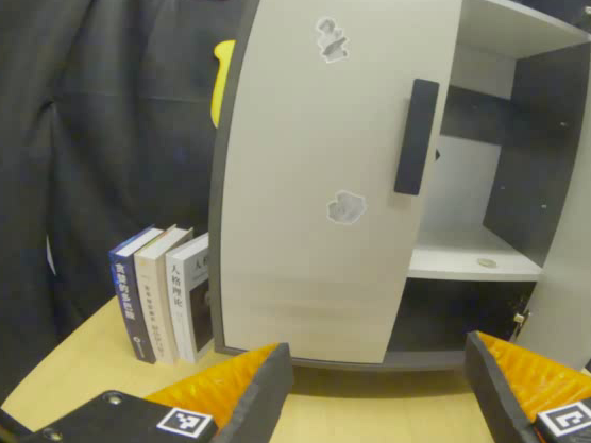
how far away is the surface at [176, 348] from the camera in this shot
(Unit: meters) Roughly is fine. That's 0.58 meters.
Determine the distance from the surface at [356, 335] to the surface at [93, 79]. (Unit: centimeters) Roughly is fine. Around 99 centimeters, point to point.
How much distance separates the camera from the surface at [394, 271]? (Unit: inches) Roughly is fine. Roughly 17 inches from the viewpoint.
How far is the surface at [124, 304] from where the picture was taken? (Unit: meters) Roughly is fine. It's roughly 0.50 meters from the lens.
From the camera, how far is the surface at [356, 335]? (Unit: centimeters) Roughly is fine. Looks like 49 centimeters.
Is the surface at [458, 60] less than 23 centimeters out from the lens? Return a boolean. false
